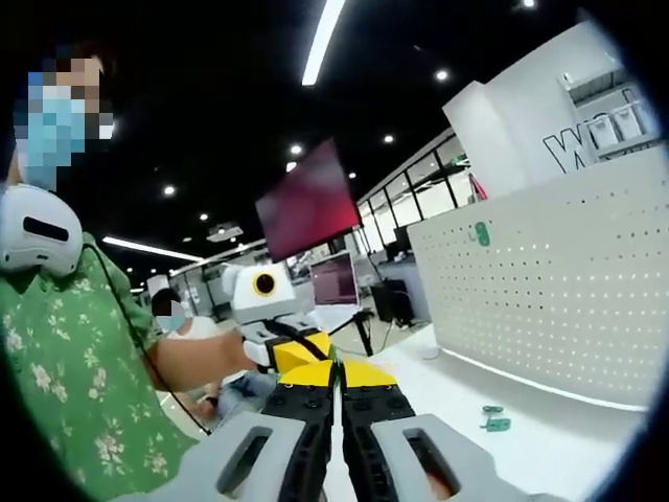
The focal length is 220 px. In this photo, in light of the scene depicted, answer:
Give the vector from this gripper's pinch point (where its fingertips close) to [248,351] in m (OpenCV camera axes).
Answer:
(-0.097, 0.033, 0.057)

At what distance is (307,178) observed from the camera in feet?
2.72

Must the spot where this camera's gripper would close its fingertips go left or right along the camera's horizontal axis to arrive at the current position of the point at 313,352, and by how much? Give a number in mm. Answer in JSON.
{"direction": "left", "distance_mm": 32}

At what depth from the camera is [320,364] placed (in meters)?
0.10

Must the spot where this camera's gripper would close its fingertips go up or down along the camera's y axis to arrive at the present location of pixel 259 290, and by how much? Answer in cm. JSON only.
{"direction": "up", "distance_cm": 2.0}

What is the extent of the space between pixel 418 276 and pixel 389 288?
471 millimetres

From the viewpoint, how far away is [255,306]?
0.23 m

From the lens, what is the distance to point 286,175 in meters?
0.92

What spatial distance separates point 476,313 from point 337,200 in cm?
57.0

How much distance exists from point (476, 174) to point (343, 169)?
7.840ft

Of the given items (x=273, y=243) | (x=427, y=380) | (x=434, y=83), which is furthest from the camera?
(x=434, y=83)

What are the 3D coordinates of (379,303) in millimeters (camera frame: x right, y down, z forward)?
(568, 606, 2916)

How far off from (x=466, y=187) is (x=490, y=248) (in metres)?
3.63

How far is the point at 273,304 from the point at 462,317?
0.42 m

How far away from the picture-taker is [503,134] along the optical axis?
162.0cm

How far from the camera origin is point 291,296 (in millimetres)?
261

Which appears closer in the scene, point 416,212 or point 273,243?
point 273,243

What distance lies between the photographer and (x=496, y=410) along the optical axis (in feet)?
0.82

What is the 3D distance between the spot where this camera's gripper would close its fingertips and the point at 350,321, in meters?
0.72

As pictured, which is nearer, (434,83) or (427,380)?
(427,380)

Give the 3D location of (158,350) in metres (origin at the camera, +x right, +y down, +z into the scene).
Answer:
(-0.329, 0.168, 0.278)

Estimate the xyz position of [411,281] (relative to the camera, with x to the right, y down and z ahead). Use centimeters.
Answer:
(85.4, 26.6, 247.0)

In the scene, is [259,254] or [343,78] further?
[259,254]

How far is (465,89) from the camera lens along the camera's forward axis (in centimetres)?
174.6

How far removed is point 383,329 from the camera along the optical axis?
8.953 ft

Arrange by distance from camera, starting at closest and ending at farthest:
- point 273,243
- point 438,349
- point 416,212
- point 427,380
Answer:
point 427,380 < point 438,349 < point 273,243 < point 416,212

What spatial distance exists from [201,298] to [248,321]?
613.2cm
